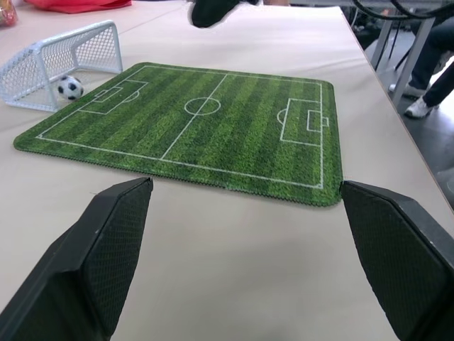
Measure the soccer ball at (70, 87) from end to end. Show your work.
Physical size ≈ 2.2 cm
Edges: (62, 96), (78, 80)
Apparent size = √((78 - 62)² + (96 - 80)²) = 23 px
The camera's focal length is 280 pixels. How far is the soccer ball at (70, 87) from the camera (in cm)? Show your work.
Depth = focal length · physical size / apparent size = 280 · 2.2 / 23 = 26.8 cm
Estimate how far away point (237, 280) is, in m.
0.124
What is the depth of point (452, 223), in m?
0.151
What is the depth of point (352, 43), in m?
0.458
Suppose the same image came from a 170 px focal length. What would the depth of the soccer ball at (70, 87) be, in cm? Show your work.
Depth = focal length · physical size / apparent size = 170 · 2.2 / 23 = 16.3 cm
